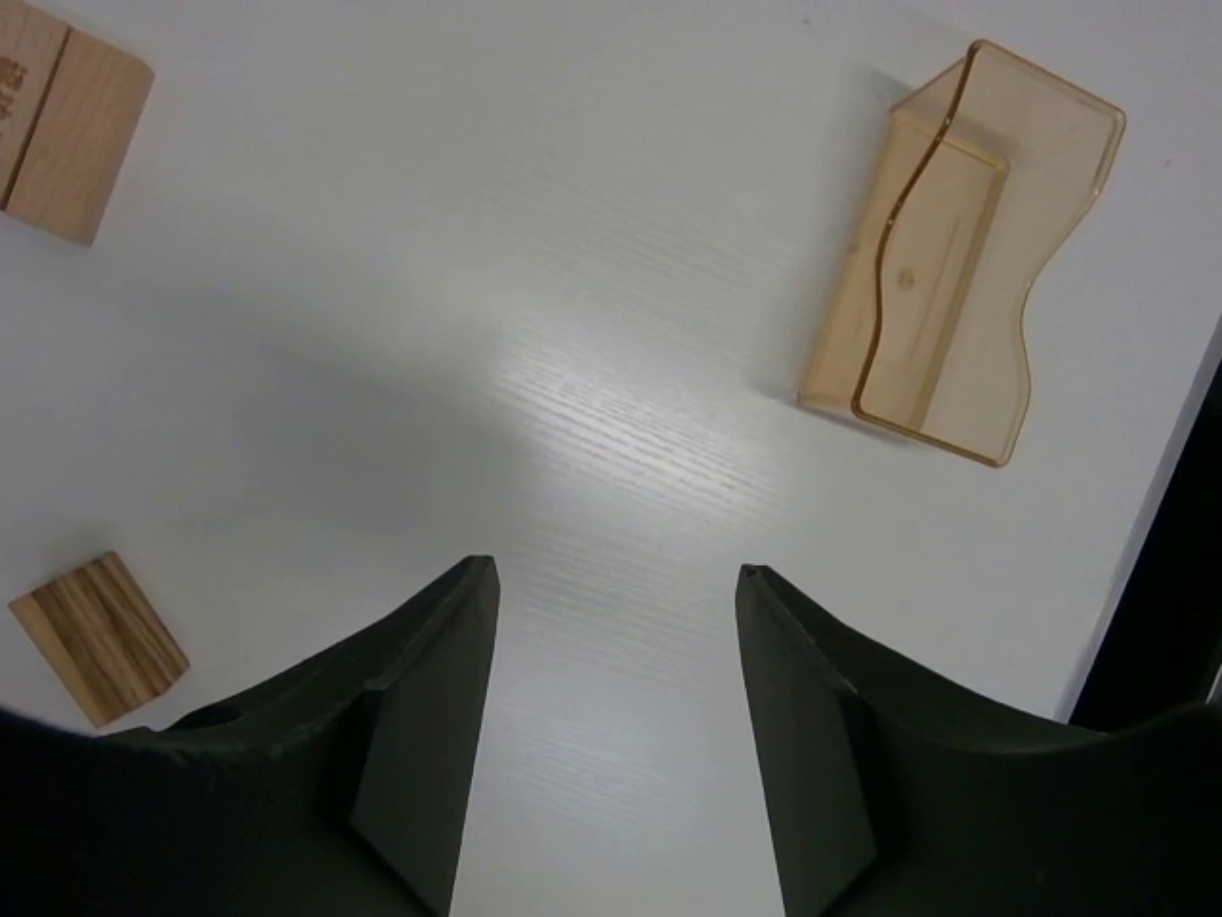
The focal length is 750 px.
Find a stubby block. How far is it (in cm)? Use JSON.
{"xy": [102, 637], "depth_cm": 29.2}
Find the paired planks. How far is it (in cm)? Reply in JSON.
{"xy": [67, 115], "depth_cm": 28.2}
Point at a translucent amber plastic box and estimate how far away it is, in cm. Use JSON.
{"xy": [955, 251], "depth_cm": 37.7}
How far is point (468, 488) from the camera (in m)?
0.341
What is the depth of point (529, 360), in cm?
34.0
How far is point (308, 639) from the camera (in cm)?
33.5
